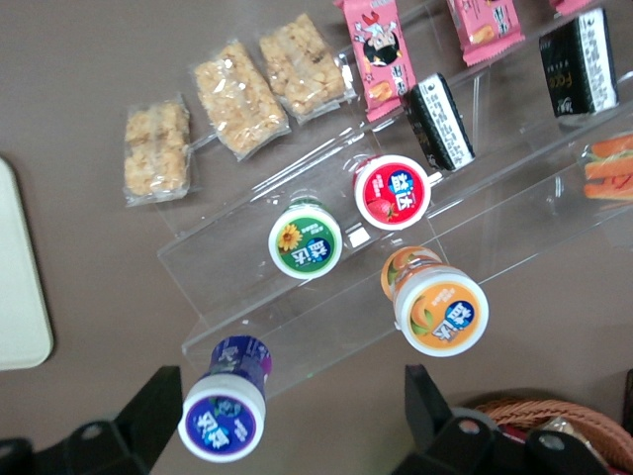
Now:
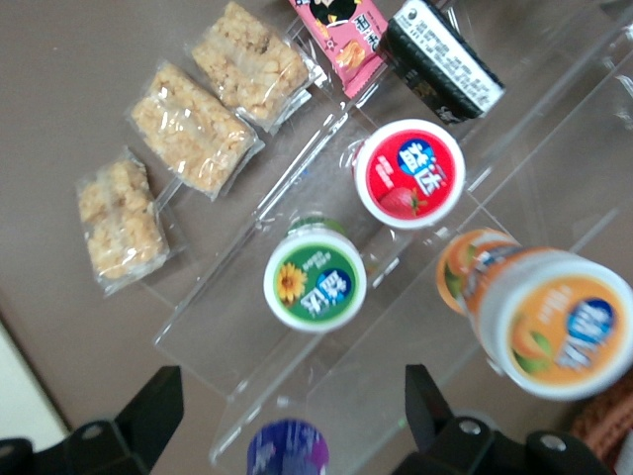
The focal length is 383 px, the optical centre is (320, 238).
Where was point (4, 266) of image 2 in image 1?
[39, 153]
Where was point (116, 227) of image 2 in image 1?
[154, 154]
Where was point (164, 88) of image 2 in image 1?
[229, 60]
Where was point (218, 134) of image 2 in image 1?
[260, 111]
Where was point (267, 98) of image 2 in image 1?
[308, 99]
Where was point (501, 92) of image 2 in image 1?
[472, 159]
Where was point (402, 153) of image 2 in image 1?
[392, 177]
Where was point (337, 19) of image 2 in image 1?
[380, 61]
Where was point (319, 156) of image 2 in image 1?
[333, 157]
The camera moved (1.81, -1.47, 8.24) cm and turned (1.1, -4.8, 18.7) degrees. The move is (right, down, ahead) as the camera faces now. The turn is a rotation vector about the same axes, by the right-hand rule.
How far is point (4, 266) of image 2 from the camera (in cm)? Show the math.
Match in image 1: (39, 153)
Lens distortion: small
Without the rotation = (39, 153) rotated by (-1.1, 4.8, -18.7) degrees = (75, 249)
Disparity in x = 75 - 4 = 71 px
Pixels from centre = 75 - 320 = -245 px
Depth = (focal length * move right - pixels from centre * move ahead) / disparity = (383 * 1.81 - (-245) * 8.24) / 71 = (693.23 - (-2018.8)) / 71 = 2712.03 / 71 = 38.2 cm
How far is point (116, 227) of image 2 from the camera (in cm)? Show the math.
Match in image 1: (154, 154)
Lens distortion: small
Without the rotation = (154, 154) rotated by (-1.1, 4.8, -18.7) degrees = (175, 215)
Disparity in x = 175 - 116 = 59 px
Pixels from centre = 175 - 320 = -145 px
Depth = (focal length * move right - pixels from centre * move ahead) / disparity = (383 * 1.81 - (-145) * 8.24) / 59 = (693.23 - (-1194.8)) / 59 = 1888.03 / 59 = 32.0 cm
